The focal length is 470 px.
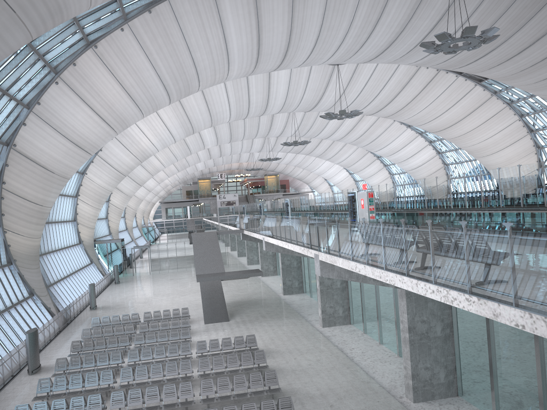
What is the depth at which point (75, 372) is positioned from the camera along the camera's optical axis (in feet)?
62.1

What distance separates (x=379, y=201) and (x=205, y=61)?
13.3 meters

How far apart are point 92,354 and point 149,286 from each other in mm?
23763

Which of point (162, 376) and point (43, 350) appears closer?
point (162, 376)

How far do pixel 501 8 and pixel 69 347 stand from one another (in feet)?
105

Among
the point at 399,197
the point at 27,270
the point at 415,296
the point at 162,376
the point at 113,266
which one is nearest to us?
the point at 415,296

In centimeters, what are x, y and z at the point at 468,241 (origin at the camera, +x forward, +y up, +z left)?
(674, -52, -278)

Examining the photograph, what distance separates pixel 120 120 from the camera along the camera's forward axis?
96.2 feet

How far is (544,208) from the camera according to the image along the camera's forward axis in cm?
1323

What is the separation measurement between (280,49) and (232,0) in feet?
19.1

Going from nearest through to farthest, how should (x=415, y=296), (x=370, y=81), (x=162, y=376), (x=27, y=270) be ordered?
1. (x=415, y=296)
2. (x=162, y=376)
3. (x=27, y=270)
4. (x=370, y=81)

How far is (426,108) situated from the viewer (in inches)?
2019

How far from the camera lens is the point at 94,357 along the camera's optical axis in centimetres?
1975

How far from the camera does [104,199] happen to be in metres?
47.8

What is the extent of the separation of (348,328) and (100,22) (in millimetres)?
19356

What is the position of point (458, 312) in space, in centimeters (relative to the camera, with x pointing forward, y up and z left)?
(1501, -341, -586)

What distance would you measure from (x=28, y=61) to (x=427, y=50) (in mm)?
20041

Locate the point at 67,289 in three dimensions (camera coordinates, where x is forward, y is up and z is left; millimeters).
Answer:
(35160, -6245, 15284)

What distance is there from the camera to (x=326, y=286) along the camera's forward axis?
81.8ft

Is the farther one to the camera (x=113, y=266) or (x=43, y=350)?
(x=113, y=266)

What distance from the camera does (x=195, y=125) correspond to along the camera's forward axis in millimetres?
47638

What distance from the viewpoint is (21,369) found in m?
21.2
